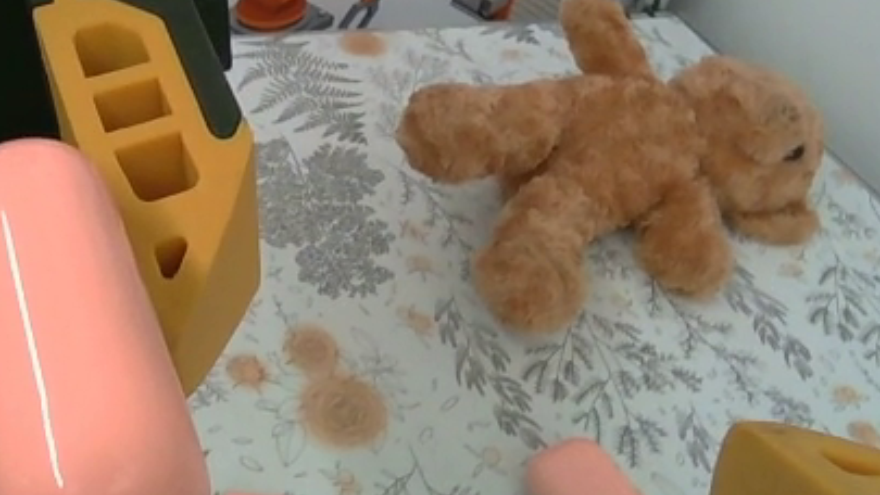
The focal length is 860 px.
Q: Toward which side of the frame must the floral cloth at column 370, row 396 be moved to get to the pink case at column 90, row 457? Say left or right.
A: left
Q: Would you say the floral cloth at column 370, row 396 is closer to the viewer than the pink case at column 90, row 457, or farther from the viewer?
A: farther
